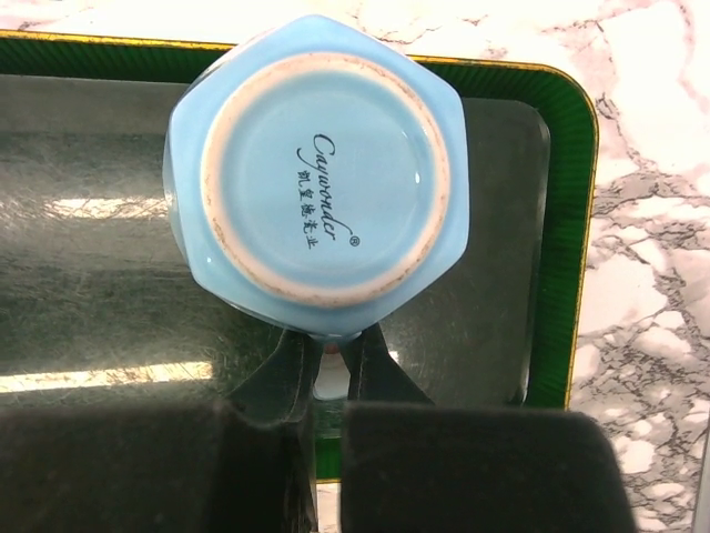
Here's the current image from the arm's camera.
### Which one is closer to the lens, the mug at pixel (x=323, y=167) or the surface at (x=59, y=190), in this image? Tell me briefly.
The mug at pixel (x=323, y=167) is nearer the lens.

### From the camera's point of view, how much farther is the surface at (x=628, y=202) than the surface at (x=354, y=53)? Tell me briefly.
Estimated 124 mm.

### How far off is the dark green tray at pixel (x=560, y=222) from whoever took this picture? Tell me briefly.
Close to 205 mm.

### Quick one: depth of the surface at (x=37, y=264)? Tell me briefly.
About 183 mm.

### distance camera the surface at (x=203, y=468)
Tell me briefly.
About 31 mm.

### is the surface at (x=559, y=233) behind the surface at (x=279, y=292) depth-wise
yes

